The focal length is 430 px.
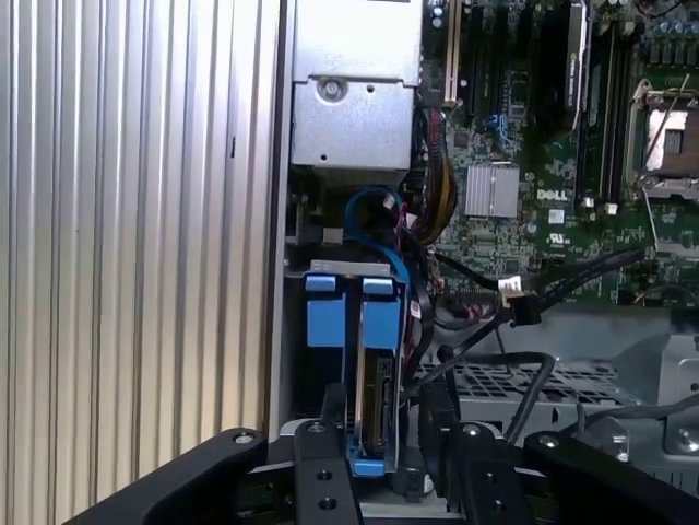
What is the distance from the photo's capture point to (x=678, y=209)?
36.8cm

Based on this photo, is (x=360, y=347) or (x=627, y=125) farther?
(x=627, y=125)

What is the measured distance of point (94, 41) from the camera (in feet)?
1.269

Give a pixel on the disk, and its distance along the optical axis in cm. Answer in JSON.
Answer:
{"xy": [377, 338], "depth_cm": 24.1}

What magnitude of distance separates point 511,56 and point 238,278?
0.306 m

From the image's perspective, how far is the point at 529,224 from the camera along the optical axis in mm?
364

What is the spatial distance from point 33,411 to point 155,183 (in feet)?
0.819

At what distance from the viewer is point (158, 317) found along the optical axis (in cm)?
40.2

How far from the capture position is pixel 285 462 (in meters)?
0.108

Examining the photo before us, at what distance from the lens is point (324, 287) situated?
0.236 metres

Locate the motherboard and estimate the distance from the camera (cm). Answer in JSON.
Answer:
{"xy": [547, 208], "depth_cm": 37.0}

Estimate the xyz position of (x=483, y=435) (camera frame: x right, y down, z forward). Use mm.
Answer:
(34, 43, 110)

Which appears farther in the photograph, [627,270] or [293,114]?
[627,270]

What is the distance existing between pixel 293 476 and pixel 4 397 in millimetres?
444

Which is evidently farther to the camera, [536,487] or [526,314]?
[526,314]

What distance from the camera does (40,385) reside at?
0.404 m

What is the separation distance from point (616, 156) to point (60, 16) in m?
0.505

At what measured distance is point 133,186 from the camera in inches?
15.49

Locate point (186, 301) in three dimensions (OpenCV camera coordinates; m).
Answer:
(-0.152, 0.032, 0.400)
